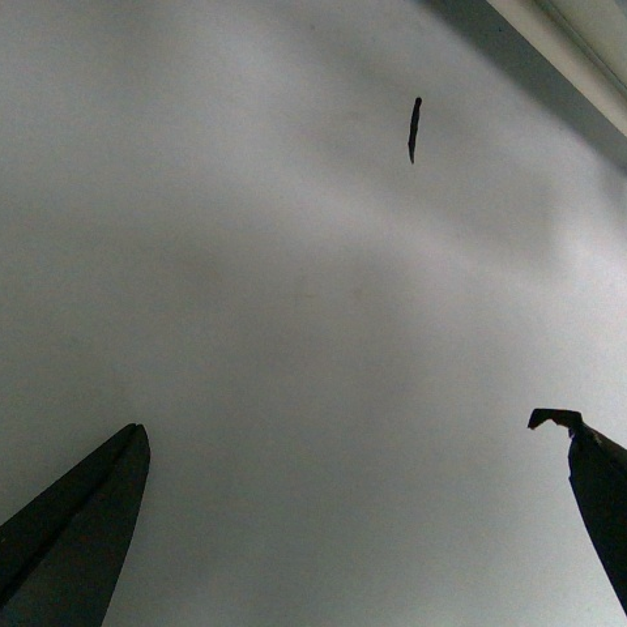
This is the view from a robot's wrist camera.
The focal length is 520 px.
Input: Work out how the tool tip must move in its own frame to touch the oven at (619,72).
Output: Right 3.8 in, up 2.2 in, forward 4.4 in.
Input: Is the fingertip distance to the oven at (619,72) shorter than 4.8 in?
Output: No.
